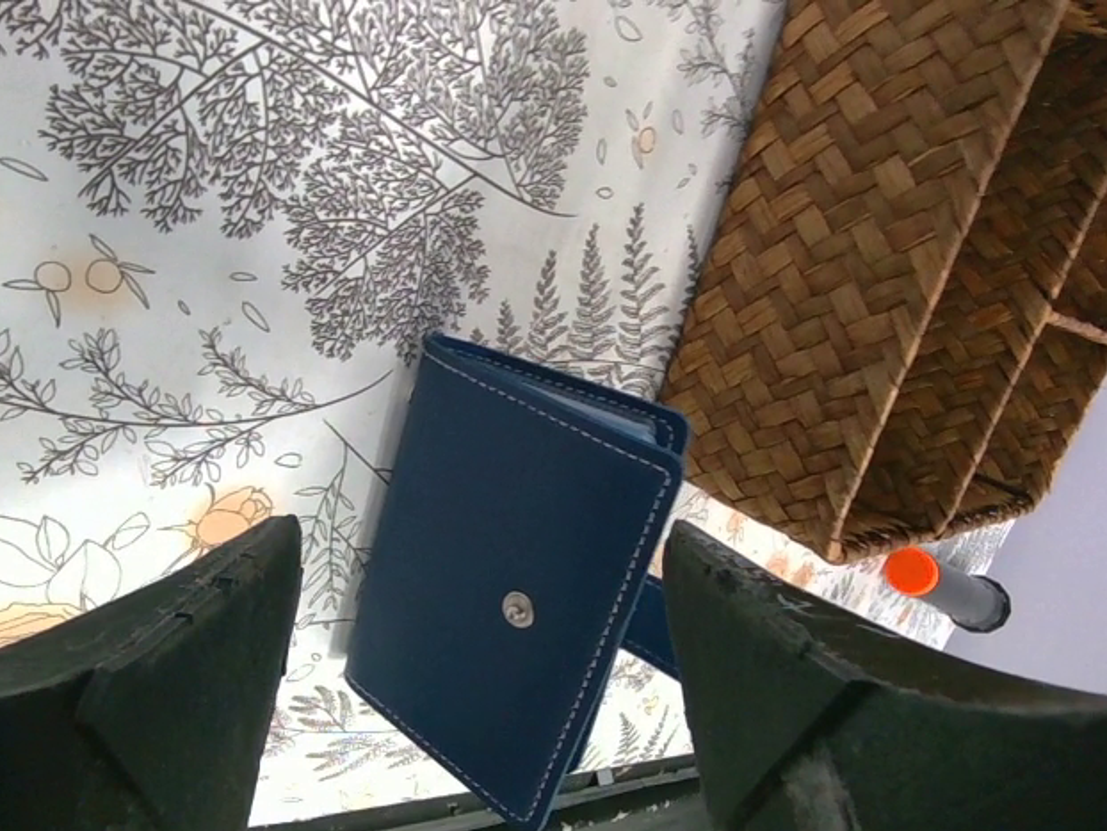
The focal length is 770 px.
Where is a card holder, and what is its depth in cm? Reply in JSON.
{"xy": [508, 595], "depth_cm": 18.9}
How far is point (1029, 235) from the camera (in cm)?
28.4
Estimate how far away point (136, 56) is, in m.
0.138
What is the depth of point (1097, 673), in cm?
70.7
